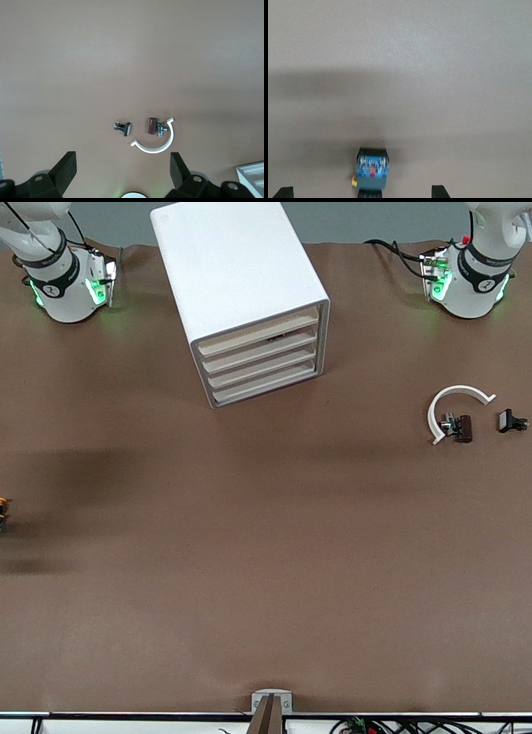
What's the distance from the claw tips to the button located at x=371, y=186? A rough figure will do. about 0.09 metres
